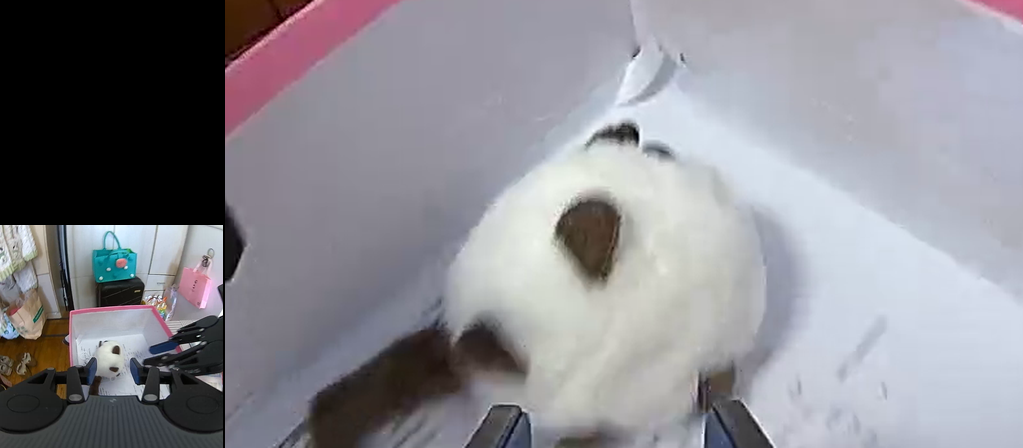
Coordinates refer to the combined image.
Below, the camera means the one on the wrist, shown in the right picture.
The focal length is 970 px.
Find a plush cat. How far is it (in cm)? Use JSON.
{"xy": [616, 288], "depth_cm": 22.3}
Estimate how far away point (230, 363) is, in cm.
27.0
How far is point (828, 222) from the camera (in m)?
0.30
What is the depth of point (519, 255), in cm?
23.0
